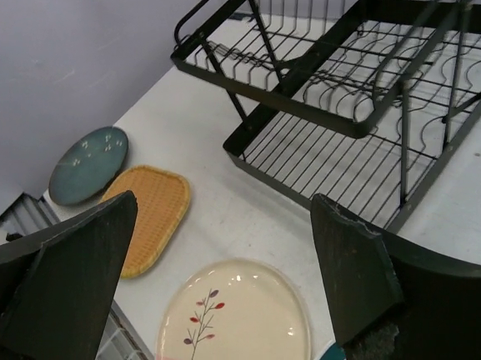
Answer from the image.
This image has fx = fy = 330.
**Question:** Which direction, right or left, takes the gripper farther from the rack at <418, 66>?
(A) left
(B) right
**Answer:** (A) left

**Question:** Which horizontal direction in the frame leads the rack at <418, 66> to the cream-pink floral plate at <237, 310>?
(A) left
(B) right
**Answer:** (A) left

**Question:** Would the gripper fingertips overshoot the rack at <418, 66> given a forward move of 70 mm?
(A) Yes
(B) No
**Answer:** (B) No

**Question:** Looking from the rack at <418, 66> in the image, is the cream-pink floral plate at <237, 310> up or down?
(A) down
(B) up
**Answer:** (A) down

